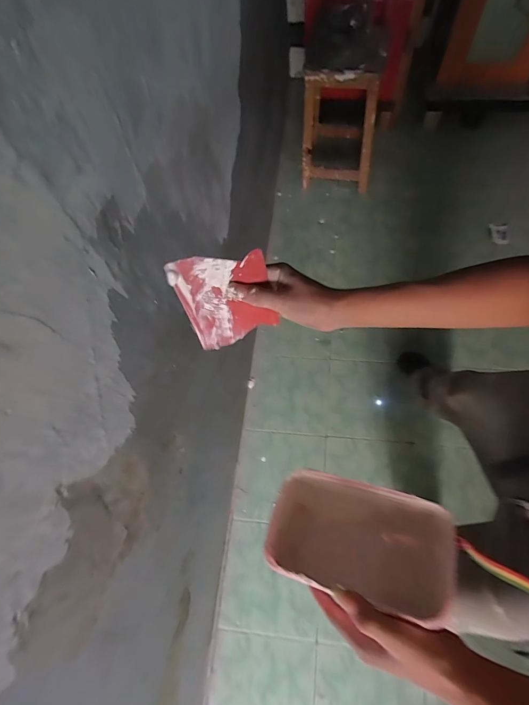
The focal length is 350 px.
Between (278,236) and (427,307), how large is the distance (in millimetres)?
1255

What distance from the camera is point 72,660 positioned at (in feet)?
1.392

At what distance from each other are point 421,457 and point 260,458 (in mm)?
553

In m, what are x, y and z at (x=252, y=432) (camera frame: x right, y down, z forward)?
(-0.037, 0.290, 1.252)

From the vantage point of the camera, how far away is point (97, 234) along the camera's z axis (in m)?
0.424

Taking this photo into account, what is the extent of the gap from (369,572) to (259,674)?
916 mm

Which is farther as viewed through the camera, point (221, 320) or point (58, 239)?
point (221, 320)

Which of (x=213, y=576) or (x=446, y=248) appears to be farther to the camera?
(x=446, y=248)

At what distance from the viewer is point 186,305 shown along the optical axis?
43.2 centimetres

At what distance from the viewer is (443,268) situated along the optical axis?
57.93 inches

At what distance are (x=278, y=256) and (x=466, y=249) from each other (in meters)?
0.828

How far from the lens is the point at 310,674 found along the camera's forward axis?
3.208ft

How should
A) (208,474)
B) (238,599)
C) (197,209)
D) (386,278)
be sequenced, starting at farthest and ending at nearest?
(386,278) → (238,599) → (208,474) → (197,209)

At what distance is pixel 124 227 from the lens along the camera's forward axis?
1.565 ft

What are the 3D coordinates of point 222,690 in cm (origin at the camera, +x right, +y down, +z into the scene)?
(-11.5, 96.7, 99.0)

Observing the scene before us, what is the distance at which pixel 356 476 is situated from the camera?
1.144 meters

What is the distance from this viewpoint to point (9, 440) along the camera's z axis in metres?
0.322

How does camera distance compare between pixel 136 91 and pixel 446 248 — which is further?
pixel 446 248

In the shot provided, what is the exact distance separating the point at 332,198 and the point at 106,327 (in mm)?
1425

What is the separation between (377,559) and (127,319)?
1.455 ft

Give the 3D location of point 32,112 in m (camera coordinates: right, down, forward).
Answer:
(-0.207, -0.216, 0.327)

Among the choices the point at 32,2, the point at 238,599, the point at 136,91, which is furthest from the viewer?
the point at 238,599

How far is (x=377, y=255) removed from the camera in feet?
5.042
